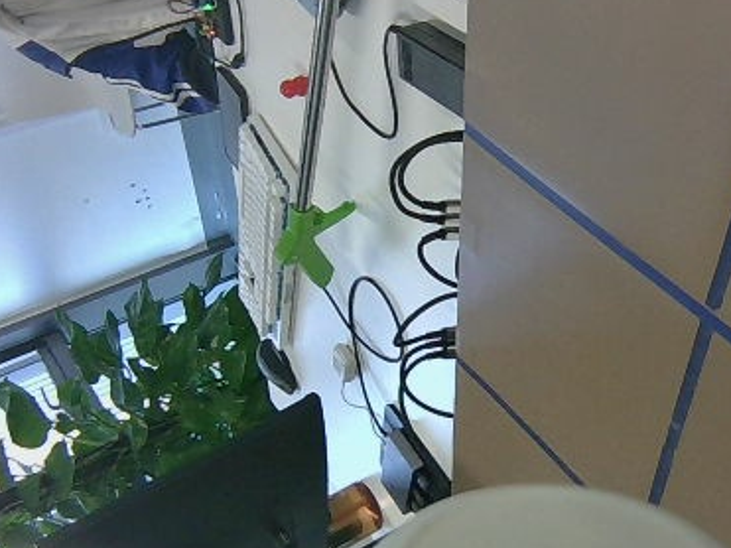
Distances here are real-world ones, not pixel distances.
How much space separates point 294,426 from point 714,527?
1.791 feet

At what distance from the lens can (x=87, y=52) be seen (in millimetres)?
1604

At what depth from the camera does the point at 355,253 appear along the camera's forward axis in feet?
3.711

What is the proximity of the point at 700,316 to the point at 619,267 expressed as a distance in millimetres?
66

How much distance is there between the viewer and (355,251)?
1.131 m

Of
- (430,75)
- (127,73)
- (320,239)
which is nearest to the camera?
(430,75)

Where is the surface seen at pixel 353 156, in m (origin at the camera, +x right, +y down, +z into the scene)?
(-0.012, -0.129, 1.030)

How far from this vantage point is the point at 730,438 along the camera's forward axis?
52.9 centimetres

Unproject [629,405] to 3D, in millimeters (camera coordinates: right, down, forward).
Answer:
(180, 89, 608)

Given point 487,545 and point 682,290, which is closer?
point 487,545

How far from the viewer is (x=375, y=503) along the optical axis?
4.718ft

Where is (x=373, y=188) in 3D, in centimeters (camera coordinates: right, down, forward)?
(0.9, -9.4, 102.0)

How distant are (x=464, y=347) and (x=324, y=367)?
0.649 meters

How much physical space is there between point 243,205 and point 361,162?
0.388 meters

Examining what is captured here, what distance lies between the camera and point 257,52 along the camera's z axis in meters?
1.159

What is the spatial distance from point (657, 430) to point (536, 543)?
0.501 metres

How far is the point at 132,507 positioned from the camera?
94.7cm

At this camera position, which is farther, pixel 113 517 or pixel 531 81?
pixel 113 517

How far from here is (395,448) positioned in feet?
4.000

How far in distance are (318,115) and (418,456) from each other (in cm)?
48.1

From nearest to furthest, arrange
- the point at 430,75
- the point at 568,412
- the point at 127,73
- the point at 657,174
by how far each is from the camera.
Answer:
the point at 657,174 < the point at 568,412 < the point at 430,75 < the point at 127,73

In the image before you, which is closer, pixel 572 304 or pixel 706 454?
pixel 706 454

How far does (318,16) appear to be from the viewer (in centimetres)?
83.3
